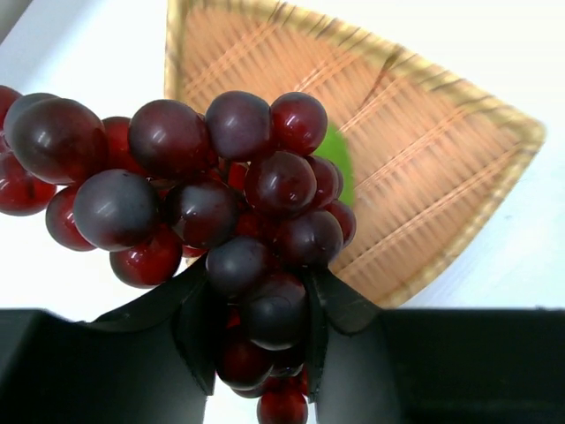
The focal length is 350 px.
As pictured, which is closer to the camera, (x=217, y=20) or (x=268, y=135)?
(x=268, y=135)

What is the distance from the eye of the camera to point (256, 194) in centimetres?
10.4

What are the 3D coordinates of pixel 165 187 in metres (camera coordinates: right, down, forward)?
(-0.034, -0.008, 0.105)

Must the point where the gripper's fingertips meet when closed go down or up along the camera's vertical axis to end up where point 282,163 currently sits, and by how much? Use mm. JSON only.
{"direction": "up", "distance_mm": 32}

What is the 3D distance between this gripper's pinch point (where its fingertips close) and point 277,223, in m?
0.04

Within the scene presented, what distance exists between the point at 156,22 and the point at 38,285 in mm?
218

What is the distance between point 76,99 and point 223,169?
8.42 inches

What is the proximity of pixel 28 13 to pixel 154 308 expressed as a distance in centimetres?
30.2

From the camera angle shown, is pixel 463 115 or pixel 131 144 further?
pixel 463 115

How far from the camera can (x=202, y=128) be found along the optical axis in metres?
0.10

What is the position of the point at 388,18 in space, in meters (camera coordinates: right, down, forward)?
(0.078, -0.137, 0.238)

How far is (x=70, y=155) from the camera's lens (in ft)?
0.30

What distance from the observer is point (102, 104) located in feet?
0.85

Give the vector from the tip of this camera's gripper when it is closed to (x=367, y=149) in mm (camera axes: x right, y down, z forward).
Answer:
(66, -60, 80)

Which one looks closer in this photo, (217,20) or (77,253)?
(217,20)

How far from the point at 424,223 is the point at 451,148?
0.05 metres

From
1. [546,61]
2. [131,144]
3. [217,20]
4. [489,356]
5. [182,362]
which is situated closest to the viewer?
[489,356]

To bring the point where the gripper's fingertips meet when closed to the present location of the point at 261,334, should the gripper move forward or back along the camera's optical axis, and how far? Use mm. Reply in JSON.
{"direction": "back", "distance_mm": 53}

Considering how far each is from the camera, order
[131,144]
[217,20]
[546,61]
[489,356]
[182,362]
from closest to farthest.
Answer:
[489,356]
[182,362]
[131,144]
[217,20]
[546,61]

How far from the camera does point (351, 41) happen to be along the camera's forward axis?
209mm

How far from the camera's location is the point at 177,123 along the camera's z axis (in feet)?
0.32

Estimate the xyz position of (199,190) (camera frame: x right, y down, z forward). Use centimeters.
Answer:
(-2.2, -0.7, 10.1)

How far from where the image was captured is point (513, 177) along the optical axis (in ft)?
0.65

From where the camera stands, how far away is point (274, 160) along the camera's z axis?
0.10m

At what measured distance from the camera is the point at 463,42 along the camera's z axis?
233mm
